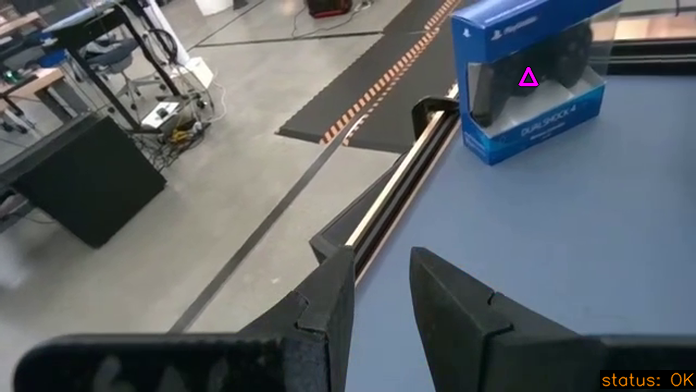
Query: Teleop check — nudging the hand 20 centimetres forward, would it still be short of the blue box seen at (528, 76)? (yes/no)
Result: yes
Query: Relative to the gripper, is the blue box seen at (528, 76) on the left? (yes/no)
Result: no
